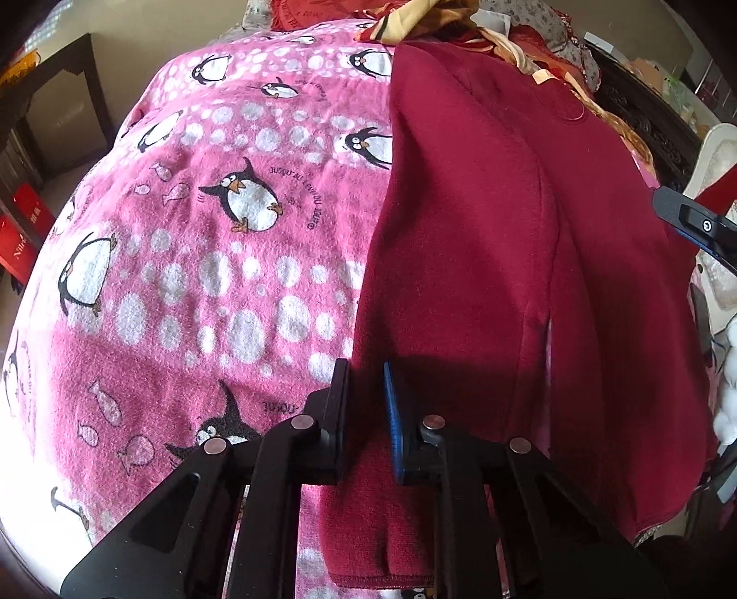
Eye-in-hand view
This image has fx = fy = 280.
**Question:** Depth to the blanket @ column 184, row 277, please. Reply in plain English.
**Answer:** Seen from the camera, the blanket @ column 184, row 277 lies at a depth of 12 centimetres.

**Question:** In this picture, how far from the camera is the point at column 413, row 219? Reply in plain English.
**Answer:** Measured from the camera, the point at column 413, row 219 is 15 centimetres away.

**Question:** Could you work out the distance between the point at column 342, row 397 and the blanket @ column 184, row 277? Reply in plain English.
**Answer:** The segment joining the point at column 342, row 397 and the blanket @ column 184, row 277 has a length of 10 centimetres.

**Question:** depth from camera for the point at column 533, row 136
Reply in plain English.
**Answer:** The camera is separated from the point at column 533, row 136 by 21 centimetres.

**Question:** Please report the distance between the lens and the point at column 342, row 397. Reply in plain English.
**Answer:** The distance from the camera to the point at column 342, row 397 comes out to 9 centimetres.

